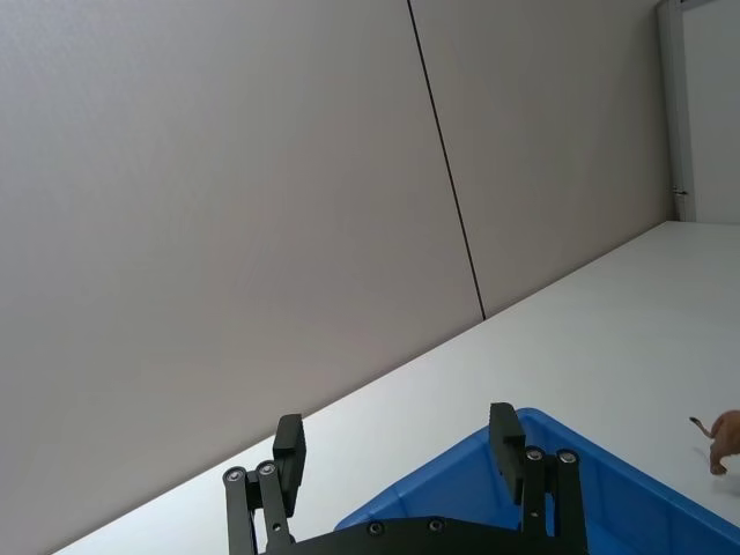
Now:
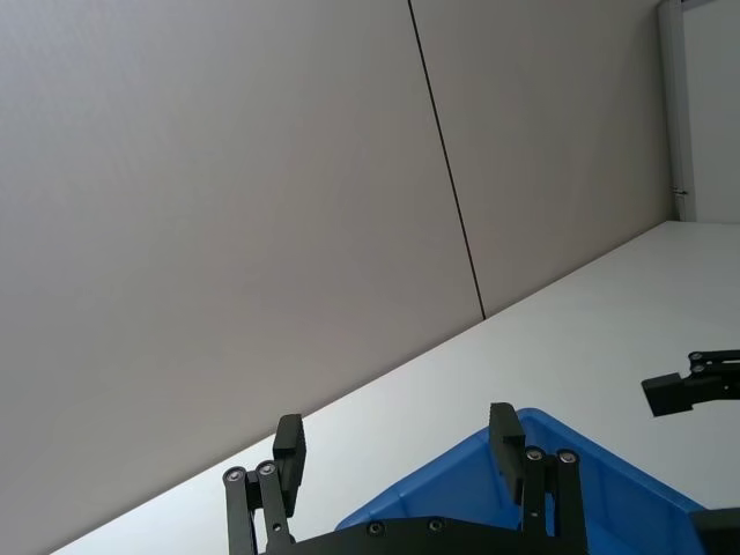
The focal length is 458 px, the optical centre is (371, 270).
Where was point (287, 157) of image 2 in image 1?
[286, 158]
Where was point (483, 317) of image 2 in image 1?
[483, 317]
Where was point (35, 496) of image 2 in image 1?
[35, 496]
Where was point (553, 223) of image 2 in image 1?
[553, 224]
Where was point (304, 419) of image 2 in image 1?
[305, 419]
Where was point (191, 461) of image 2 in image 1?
[191, 462]
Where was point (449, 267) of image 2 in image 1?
[449, 268]
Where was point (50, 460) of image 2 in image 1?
[50, 461]
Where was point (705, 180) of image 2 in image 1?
[705, 181]
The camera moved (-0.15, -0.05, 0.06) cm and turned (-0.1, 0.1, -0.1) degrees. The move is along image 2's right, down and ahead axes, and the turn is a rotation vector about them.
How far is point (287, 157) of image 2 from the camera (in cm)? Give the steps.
In image 1: (286, 158)
Lens distortion: small
Without the rotation = (286, 158) rotated by (0.1, -0.1, 0.1) degrees = (285, 157)
Parallax in x = 285 - 287 = -2 px, too small to triangulate
Depth ≈ 49.9 cm
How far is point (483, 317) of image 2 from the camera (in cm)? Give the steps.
In image 1: (483, 317)
Lens distortion: small
Without the rotation = (483, 317) rotated by (0.1, -0.1, 0.1) degrees = (482, 316)
Parallax in x = 482 - 483 = -1 px, too small to triangulate
Depth ≈ 66.1 cm
